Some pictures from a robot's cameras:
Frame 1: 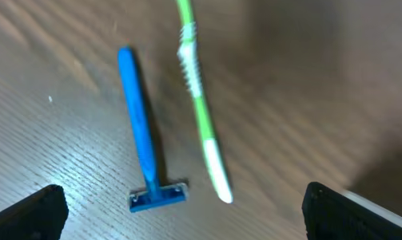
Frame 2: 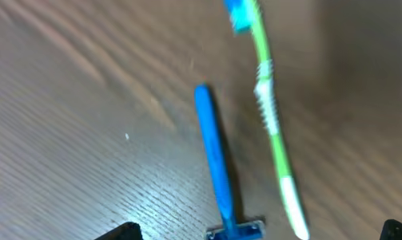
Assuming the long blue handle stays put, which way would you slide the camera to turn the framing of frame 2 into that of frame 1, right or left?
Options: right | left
right
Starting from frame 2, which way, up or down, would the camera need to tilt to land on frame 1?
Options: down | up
down
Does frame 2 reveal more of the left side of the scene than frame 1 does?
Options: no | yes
yes
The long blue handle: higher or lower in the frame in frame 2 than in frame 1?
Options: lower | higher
lower
